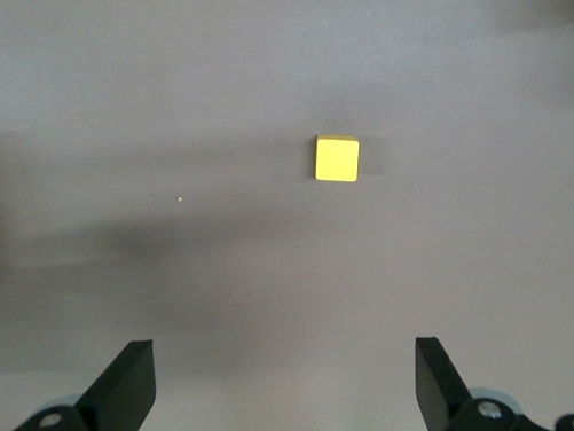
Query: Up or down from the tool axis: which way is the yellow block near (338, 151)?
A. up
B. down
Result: A
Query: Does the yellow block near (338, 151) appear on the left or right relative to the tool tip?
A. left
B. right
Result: B
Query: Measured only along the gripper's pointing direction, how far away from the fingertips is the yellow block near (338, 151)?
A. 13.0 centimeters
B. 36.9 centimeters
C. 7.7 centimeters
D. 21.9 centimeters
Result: B
